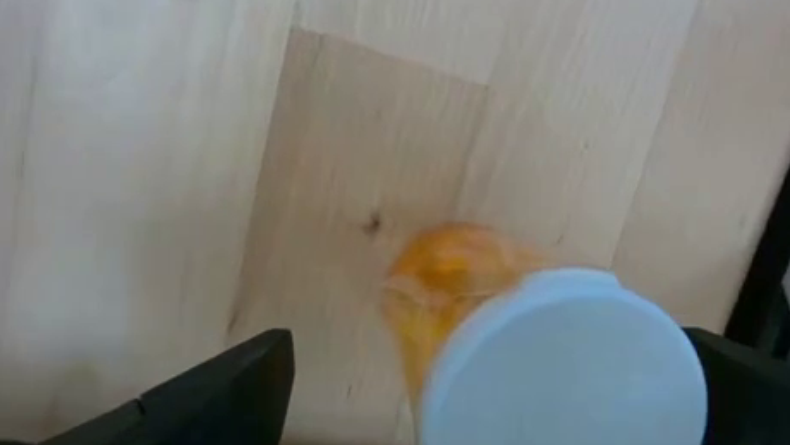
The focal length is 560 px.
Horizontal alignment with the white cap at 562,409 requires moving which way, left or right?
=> right
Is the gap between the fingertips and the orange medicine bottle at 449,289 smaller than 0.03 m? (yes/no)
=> yes
